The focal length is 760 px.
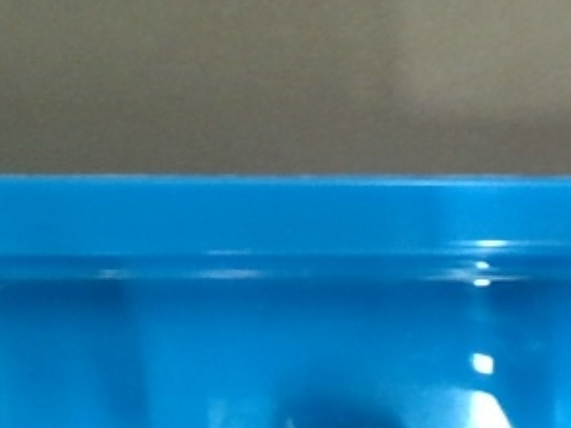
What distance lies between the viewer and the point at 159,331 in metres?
0.174

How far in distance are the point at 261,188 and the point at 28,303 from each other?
6.9cm

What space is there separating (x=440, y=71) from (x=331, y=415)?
81 mm

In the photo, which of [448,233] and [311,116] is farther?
[311,116]

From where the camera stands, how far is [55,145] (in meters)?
0.174

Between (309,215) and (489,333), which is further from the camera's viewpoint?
(489,333)

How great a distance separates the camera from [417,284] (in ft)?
0.545

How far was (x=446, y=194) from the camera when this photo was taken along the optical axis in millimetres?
134

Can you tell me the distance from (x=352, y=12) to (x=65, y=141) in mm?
68

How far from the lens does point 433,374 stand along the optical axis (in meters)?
0.168

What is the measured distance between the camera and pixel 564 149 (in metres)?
0.161

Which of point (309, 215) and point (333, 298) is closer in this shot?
point (309, 215)

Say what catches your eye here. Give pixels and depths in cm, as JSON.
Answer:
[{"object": "tray floor", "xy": [14, 358], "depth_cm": 17.9}]

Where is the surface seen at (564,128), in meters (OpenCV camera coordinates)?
(0.061, -0.019, 0.160)

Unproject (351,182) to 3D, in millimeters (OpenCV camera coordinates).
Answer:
(12, -5, 136)

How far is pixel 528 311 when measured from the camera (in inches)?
6.44

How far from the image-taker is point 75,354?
0.177 meters

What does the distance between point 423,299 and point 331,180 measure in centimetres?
4.5
